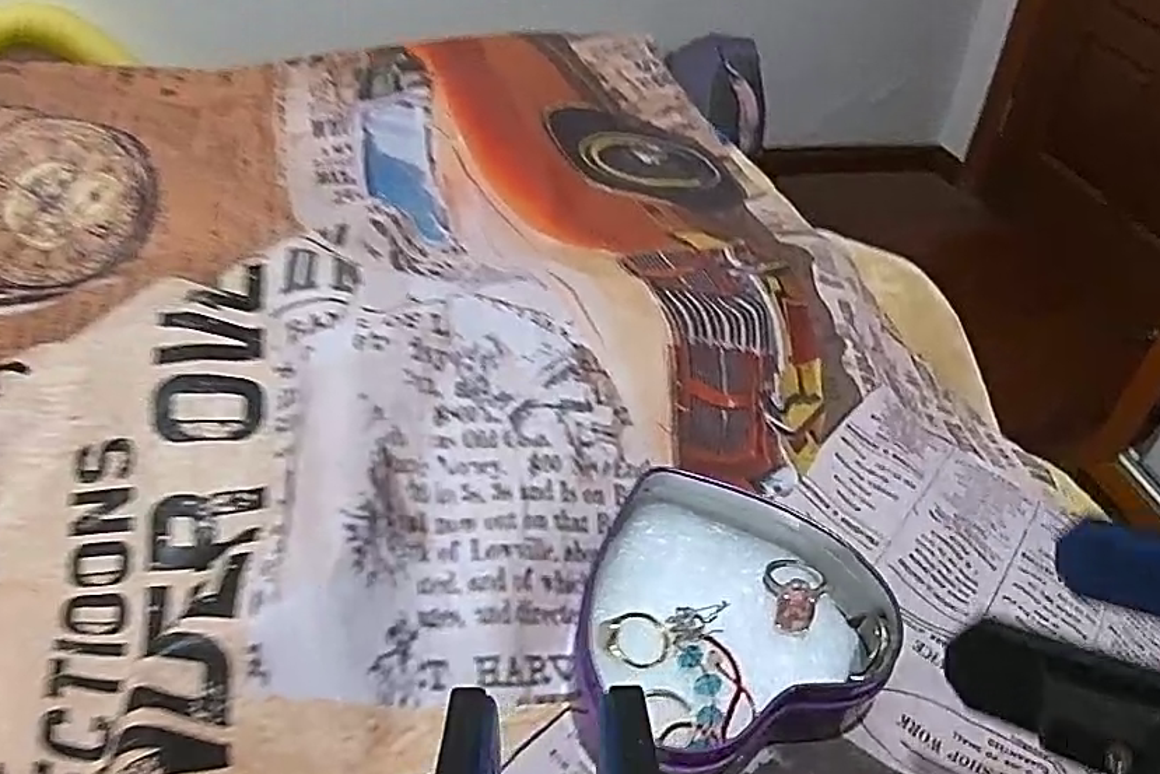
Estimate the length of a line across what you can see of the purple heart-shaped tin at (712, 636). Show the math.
Actual size ≈ 9.3 cm
Endpoints: (584, 602), (884, 682)
Size in the image = sqrt((884 - 584)^2 + (682 - 602)^2) = 310 px
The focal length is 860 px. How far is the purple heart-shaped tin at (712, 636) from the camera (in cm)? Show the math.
Depth = focal length * actual size / size in the image = 860 * 9.3 / 310 = 25.8 cm
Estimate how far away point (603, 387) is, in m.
0.324
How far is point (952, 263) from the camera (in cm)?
170.7
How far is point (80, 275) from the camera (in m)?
0.408
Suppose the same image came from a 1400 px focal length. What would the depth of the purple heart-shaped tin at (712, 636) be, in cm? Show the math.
Depth = focal length * actual size / size in the image = 1400 * 9.3 / 310 = 42.0 cm
